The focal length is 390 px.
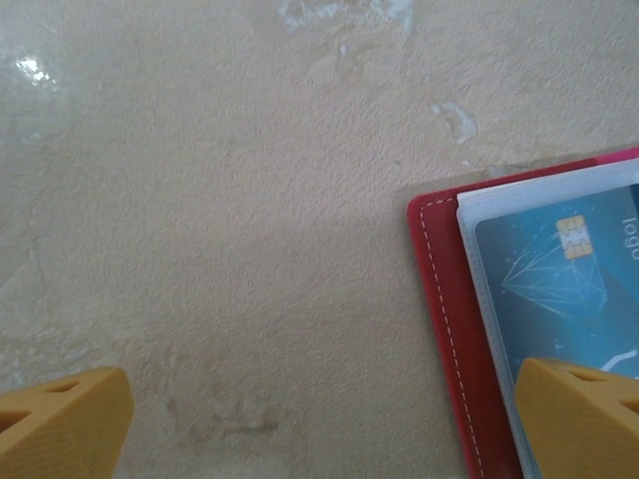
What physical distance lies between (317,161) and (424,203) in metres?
0.033

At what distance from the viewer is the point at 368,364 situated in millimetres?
110

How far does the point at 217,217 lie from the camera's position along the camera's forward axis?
0.370 feet

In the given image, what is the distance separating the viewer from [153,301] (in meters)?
0.110

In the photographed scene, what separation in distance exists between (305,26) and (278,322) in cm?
8.9

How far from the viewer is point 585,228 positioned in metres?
0.105

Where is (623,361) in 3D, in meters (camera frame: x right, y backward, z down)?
(0.083, -0.103, 0.033)

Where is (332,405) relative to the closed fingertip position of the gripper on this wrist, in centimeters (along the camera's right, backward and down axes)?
(0.4, -1.5, 1.3)

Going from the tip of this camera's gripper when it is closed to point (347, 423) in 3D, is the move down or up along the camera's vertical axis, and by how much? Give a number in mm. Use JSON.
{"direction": "down", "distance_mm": 18}

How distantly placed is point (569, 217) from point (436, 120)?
4.6cm

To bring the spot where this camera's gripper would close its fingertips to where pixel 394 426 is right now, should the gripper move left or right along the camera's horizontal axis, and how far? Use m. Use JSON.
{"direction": "right", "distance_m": 0.021}

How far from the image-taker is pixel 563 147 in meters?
0.117

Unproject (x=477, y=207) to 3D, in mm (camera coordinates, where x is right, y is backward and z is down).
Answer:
(45, -107, -8)

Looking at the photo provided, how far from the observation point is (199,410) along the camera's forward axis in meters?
0.108

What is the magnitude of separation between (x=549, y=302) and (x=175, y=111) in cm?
11.9

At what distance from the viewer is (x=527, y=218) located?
10.5cm

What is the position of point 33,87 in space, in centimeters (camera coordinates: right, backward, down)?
(-8.4, -11.5, -4.5)

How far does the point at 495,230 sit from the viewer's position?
0.105m

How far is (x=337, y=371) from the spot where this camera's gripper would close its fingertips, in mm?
17

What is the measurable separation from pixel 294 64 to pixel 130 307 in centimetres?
8.6

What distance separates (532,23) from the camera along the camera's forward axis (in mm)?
120

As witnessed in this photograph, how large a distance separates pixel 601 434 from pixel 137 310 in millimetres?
109
